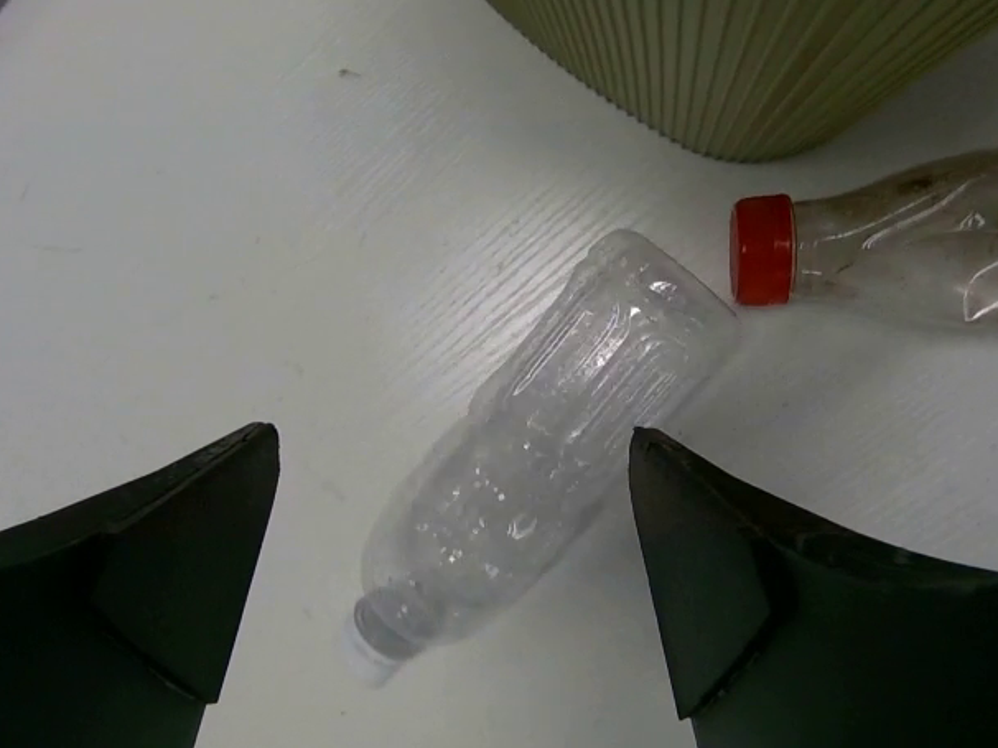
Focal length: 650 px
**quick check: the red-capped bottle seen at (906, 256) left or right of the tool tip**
right

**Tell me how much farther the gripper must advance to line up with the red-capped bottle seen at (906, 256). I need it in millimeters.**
88 mm

